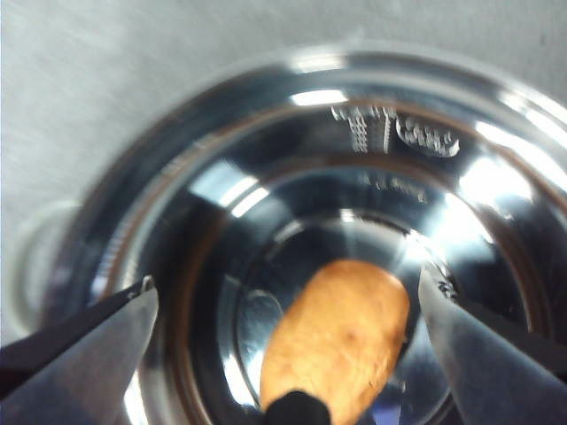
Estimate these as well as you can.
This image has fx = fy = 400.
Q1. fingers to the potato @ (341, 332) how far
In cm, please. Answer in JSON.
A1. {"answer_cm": 4.9}

